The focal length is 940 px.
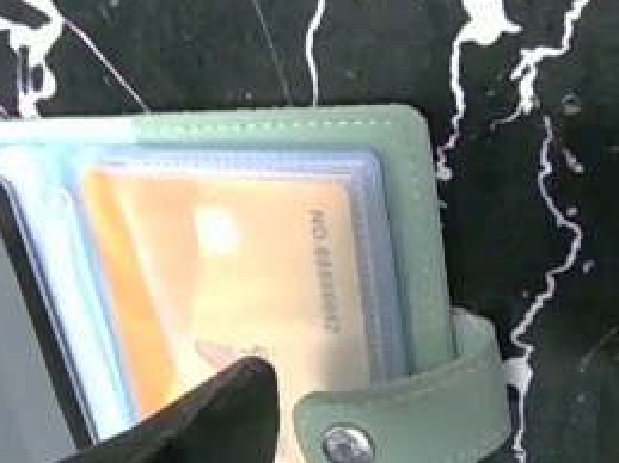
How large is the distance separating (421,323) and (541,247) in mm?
29

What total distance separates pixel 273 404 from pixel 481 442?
0.156 feet

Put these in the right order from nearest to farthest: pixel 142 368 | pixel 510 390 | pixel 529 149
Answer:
pixel 529 149 < pixel 510 390 < pixel 142 368

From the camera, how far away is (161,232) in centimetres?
19.1

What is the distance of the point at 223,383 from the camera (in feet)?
0.431

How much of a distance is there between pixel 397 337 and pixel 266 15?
2.54 inches

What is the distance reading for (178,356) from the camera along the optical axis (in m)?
0.200

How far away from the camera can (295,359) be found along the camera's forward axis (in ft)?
0.621

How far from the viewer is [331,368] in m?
0.187

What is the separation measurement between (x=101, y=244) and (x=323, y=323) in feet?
0.157

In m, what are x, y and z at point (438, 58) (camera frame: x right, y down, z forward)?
(0.022, -0.030, 0.162)

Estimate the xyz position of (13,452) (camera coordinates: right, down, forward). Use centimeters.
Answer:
(-6.7, 5.1, 23.1)

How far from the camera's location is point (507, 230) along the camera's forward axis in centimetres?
16.9

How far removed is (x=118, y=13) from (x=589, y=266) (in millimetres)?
98

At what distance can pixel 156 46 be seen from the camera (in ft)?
0.603

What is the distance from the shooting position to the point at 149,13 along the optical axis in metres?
0.181

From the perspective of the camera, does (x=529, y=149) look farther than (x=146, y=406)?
No

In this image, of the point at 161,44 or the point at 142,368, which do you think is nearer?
the point at 161,44

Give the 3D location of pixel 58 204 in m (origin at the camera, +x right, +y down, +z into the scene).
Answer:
(-0.048, -0.005, 0.198)

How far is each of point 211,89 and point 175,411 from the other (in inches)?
3.11

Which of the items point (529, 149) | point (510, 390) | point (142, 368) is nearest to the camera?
point (529, 149)

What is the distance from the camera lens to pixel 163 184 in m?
0.189

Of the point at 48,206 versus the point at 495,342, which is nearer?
the point at 495,342
